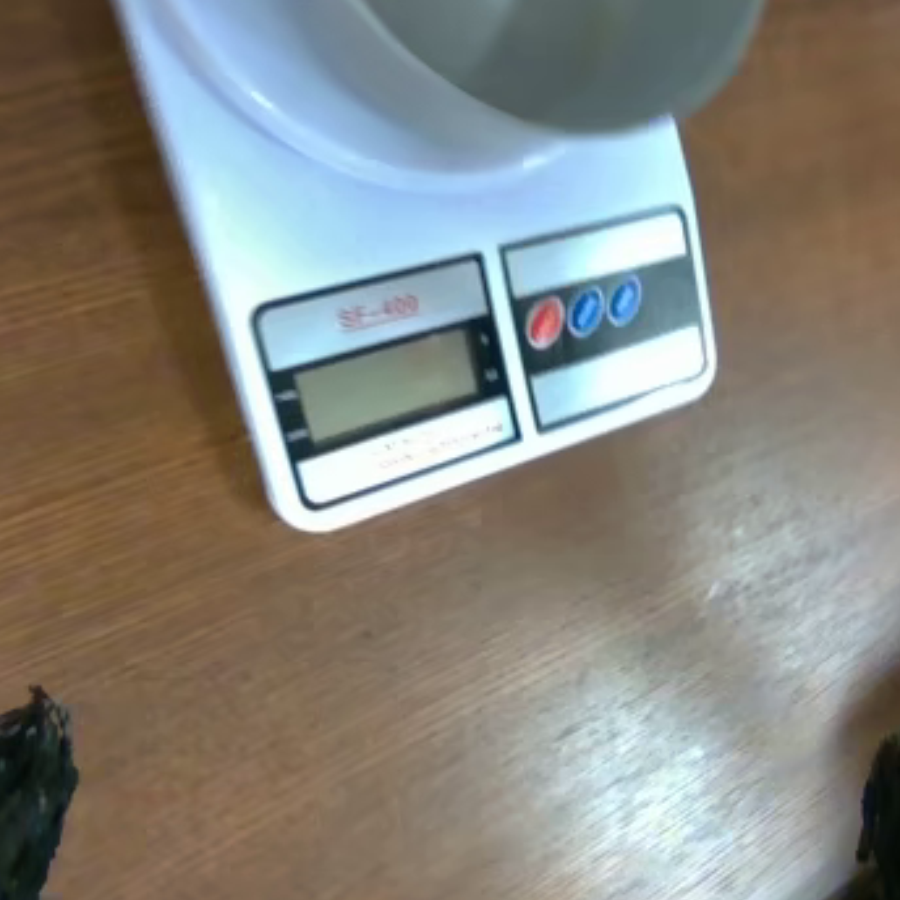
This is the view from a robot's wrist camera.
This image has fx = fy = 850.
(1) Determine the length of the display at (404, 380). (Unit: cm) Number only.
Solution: 5.0
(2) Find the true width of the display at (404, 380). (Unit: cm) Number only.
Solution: 1.8
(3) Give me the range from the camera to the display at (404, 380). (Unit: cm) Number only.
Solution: 23.5
